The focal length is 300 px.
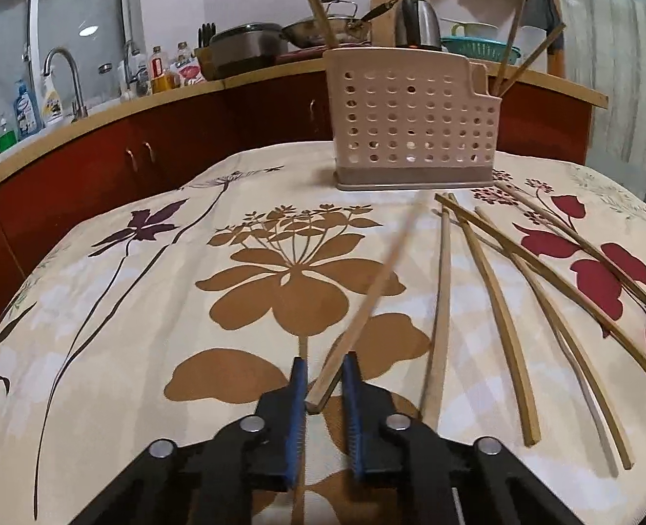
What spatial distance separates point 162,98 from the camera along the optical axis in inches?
25.47

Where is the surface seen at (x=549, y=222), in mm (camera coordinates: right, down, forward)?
(217, -45, 227)

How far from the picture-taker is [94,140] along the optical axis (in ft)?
1.65

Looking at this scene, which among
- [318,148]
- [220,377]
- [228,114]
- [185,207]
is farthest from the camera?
[228,114]

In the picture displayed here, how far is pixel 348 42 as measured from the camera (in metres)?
0.82

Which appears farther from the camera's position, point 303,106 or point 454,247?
point 303,106

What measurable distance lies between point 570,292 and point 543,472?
0.12 m

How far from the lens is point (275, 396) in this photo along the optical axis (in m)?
0.09

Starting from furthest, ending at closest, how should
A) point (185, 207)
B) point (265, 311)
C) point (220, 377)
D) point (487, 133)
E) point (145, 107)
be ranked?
point (145, 107) → point (185, 207) → point (487, 133) → point (265, 311) → point (220, 377)

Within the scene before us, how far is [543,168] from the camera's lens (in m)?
0.38

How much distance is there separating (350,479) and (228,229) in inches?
8.67

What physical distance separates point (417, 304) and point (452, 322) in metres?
0.02

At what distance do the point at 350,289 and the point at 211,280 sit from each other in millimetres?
93

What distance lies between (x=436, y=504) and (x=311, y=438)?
2.63 inches

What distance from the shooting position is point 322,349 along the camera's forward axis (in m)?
0.14

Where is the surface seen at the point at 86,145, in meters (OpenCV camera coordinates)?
(-0.537, -0.286, 0.487)

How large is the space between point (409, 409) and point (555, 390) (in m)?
0.07

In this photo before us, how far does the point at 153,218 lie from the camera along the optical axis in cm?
30.9

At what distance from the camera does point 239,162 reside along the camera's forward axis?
1.741 feet

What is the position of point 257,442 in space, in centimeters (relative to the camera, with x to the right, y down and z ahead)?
(-1.8, 4.9, 7.0)

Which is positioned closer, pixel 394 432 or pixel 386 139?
pixel 394 432

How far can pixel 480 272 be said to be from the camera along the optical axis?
17.3cm

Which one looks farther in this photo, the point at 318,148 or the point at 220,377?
the point at 318,148
